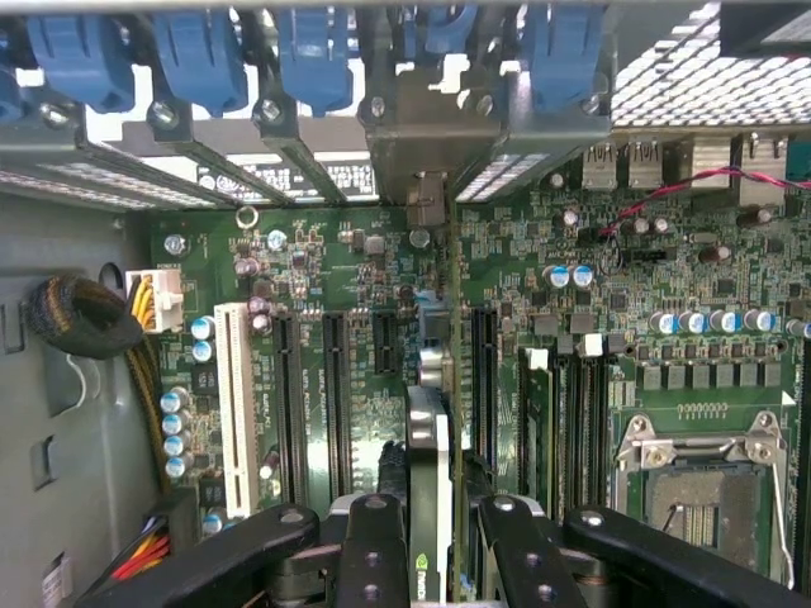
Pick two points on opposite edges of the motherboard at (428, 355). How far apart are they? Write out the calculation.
Actual size ≈ 27.2 cm
Edge pixels: (164, 333), (800, 386)
Apparent size = √((800 - 164)² + (386 - 333)²) = 638 px
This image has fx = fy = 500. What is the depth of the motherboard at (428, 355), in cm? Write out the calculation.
Distance from the camera = focal length × actual size / apparent size = 500 × 27.2 / 638 = 21.3 cm
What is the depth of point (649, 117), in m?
0.157
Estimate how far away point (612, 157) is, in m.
0.187
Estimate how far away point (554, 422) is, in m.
0.211
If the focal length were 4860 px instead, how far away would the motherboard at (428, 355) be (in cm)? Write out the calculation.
Distance from the camera = focal length × actual size / apparent size = 4860 × 27.2 / 638 = 207.2 cm
